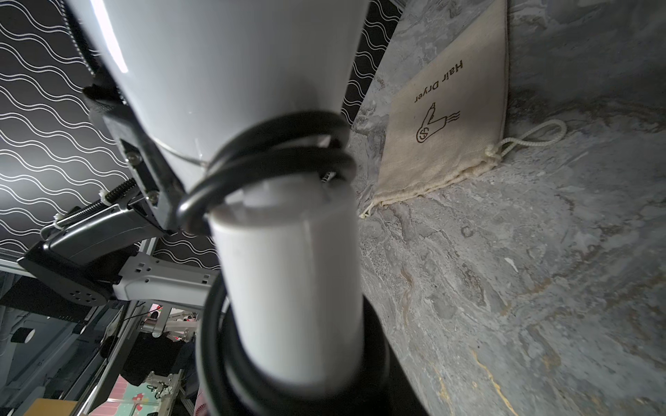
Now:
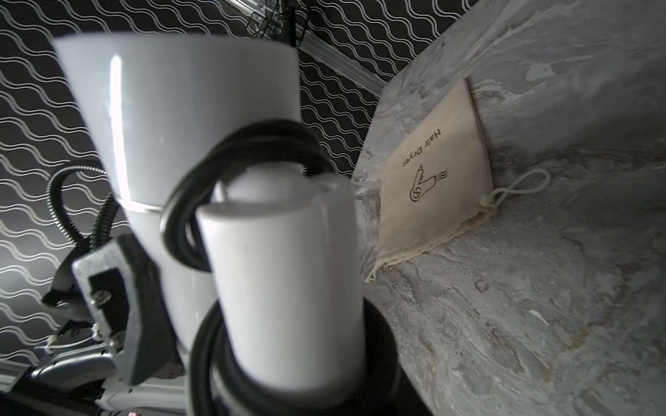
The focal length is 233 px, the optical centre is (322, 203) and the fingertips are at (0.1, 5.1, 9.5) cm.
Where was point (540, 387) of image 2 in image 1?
[495, 318]
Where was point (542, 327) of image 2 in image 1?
[511, 273]
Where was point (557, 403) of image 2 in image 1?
[505, 331]
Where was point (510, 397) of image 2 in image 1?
[468, 323]
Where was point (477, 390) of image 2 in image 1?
[442, 315]
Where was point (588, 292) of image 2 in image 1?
[563, 248]
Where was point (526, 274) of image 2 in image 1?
[511, 226]
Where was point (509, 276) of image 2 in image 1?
[494, 225]
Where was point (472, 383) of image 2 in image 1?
[439, 309]
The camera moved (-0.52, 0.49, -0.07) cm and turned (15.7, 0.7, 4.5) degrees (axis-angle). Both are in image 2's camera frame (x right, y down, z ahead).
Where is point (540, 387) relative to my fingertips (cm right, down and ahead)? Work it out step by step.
In image 1: (495, 318)
Lens distortion: small
Corrected for the turn = (495, 318) rotated by (-15.7, -0.7, -4.5) degrees = (536, 392)
Shift in y = 392 - 387 = 5 px, too small to triangulate
Depth by eye: about 16.9 cm
Right of the camera: about 15.9 cm
Down from the camera: about 12.5 cm
Offset = (right, down, depth) - fingertips = (15.9, 12.5, 16.9) - (0.1, 5.1, 9.5) = (15.8, 7.4, 7.4) cm
Is that point where the fingertips would close? no
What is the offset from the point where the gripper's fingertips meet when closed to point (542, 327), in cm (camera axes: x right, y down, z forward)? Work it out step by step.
In image 1: (511, 273)
Lens distortion: small
Corrected for the turn = (511, 273) rotated by (-15.7, -0.7, -4.5) degrees = (537, 332)
Shift in x = 537 - 542 = -5 px, too small to triangulate
Depth by eye: about 18.1 cm
Right of the camera: about 17.2 cm
Down from the camera: about 9.0 cm
Offset = (right, down, depth) - fingertips = (17.2, 9.0, 18.1) - (0.1, 5.1, 9.5) = (17.1, 3.9, 8.6) cm
Is that point where the fingertips would close? no
